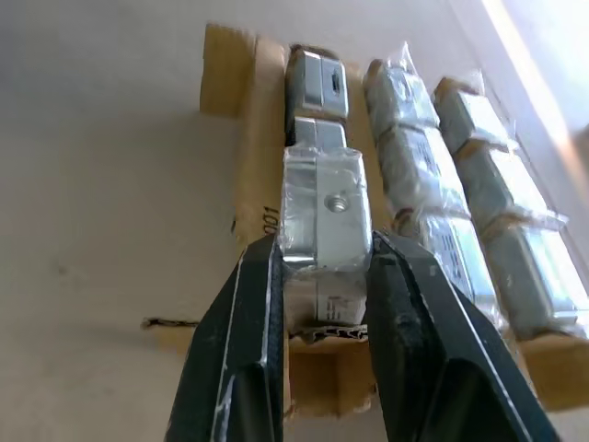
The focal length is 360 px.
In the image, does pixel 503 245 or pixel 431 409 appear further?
pixel 503 245

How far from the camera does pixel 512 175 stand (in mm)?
169

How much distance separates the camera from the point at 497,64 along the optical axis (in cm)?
32.0

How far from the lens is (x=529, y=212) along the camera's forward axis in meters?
0.16

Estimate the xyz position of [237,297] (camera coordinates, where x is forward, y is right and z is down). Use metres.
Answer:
(0.068, -0.010, 0.015)

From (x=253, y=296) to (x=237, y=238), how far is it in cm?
6.3

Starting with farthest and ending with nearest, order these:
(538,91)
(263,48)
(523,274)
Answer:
(538,91) > (263,48) > (523,274)

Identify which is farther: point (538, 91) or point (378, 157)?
point (538, 91)

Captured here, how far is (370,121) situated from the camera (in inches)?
7.27

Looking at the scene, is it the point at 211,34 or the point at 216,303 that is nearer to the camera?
the point at 216,303

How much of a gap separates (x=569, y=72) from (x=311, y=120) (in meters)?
0.33

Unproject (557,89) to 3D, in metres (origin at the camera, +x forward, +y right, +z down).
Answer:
(0.316, 0.234, -0.113)

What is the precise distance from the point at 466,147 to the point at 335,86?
7.3cm

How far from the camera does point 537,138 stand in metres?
0.26

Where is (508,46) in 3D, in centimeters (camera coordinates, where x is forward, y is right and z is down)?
(34.6, 20.9, -16.5)

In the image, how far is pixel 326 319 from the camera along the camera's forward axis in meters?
0.10

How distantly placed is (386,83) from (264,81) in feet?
0.20

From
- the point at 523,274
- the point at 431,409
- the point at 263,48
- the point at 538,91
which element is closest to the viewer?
the point at 431,409

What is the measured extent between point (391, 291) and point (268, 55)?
0.16 meters

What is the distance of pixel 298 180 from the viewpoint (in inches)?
4.10

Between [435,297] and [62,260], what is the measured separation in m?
0.14

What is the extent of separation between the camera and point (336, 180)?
4.04 inches

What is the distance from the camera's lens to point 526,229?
151 mm
